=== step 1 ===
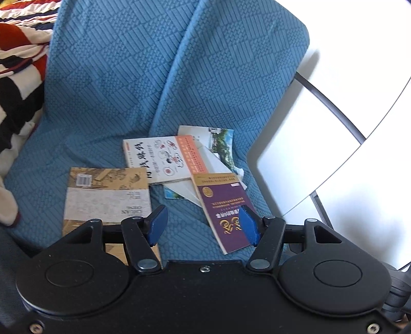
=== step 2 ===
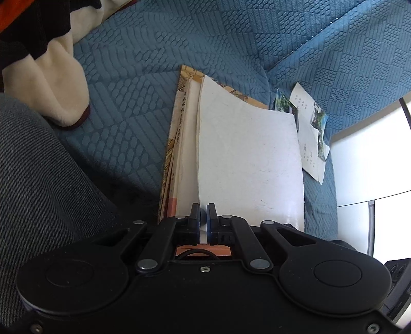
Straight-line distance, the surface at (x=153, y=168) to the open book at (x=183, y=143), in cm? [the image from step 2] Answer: It comes to 4.6 cm.
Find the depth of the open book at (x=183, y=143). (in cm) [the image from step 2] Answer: 20.7 cm, roughly.
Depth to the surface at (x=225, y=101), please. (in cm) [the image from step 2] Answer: Estimated at 25.6 cm.
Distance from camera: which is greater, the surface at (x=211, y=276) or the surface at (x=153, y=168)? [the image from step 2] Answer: The surface at (x=153, y=168) is farther.
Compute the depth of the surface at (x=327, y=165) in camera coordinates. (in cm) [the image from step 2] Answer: 52.2 cm.
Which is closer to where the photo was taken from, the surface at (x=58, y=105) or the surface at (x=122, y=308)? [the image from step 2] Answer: Going with the surface at (x=122, y=308).
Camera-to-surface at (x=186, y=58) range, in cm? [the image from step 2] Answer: Somewhere near 30.0 cm.
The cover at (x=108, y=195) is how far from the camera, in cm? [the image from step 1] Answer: It's 37.4 cm away.
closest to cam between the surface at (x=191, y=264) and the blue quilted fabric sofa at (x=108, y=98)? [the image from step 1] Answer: The surface at (x=191, y=264), I think.
